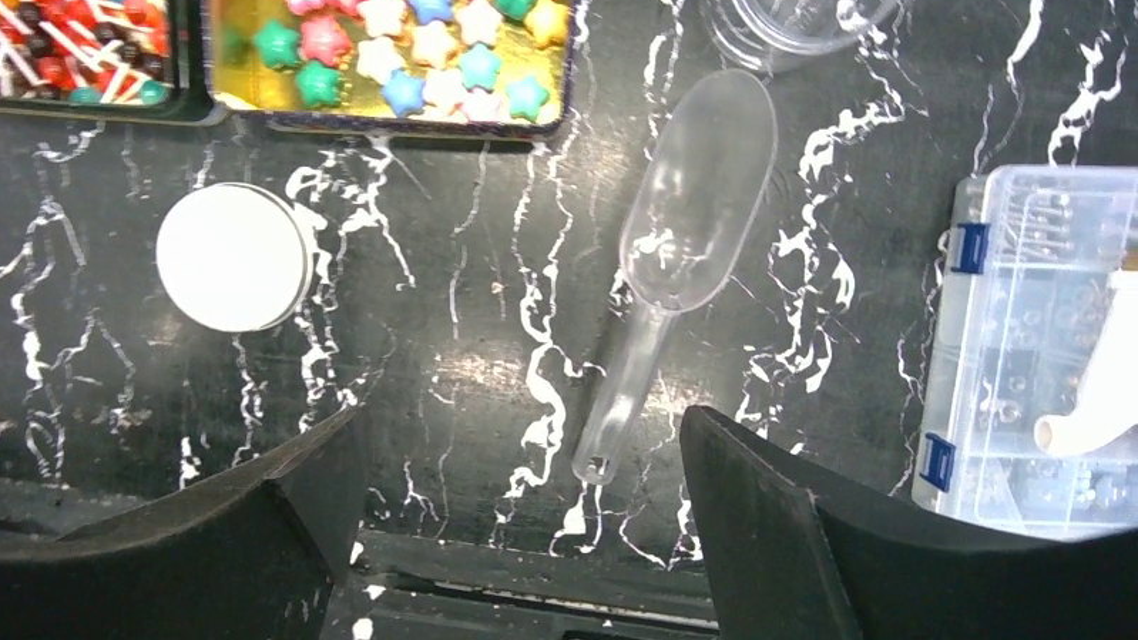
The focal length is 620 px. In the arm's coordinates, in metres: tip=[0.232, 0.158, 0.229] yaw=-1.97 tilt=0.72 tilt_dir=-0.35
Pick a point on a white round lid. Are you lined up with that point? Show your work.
White round lid: at (234, 261)
Where the gripper would land if lowered vertically: (543, 316)
Offset right in the picture ≈ -0.173 m
Offset up in the picture ≈ 0.032 m
Picture right, in the arm's axes = (cos(yaw), sin(yaw)) = (cos(-1.97), sin(-1.97)) = (-0.389, -0.921)
Picture up, in the arm's axes = (-sin(yaw), cos(yaw)) = (0.921, -0.389)
Move = offset right × picture right + offset up × picture up = -0.173 × (-0.389, -0.921) + 0.032 × (0.921, -0.389) = (0.097, 0.147) m
New position = tip + move = (0.232, 0.158) + (0.097, 0.147) = (0.329, 0.305) m
Distance to move = √(0.097² + 0.147²) = 0.176 m
Lined up (within 0.02 m)? 0.176 ≥ 0.02, so no
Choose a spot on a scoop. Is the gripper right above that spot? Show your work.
Scoop: at (691, 217)
Where the gripper would land if lowered vertically: (543, 316)
Offset right in the picture ≈ 0.083 m
Offset up in the picture ≈ 0.057 m
Picture right, in the arm's axes = (cos(yaw), sin(yaw)) = (cos(-1.97), sin(-1.97)) = (-0.389, -0.921)
Picture up, in the arm's axes = (-sin(yaw), cos(yaw)) = (0.921, -0.389)
Move = offset right × picture right + offset up × picture up = 0.083 × (-0.389, -0.921) + 0.057 × (0.921, -0.389) = (0.020, -0.099) m
New position = tip + move = (0.232, 0.158) + (0.020, -0.099) = (0.252, 0.059) m
Distance to move = √(0.020² + (-0.099)²) = 0.101 m
Lined up (within 0.02 m)? 0.101 ≥ 0.02, so no
